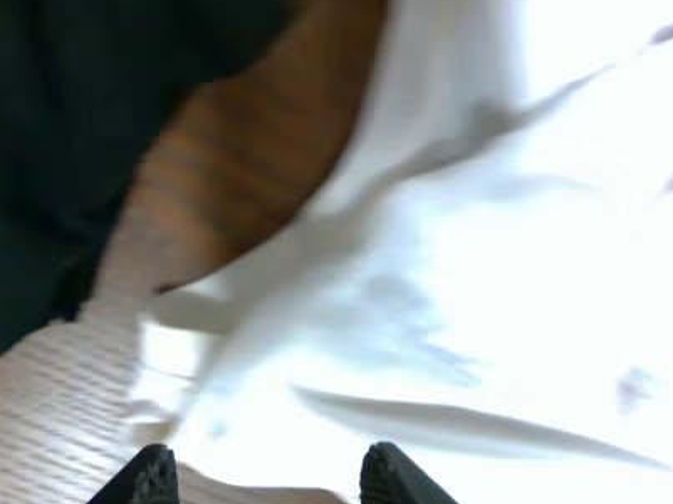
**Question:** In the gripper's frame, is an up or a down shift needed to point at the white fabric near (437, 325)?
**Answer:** down

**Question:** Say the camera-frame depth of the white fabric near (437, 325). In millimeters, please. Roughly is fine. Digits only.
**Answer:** 179

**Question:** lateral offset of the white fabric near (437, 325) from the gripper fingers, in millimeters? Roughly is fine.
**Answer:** 55 right

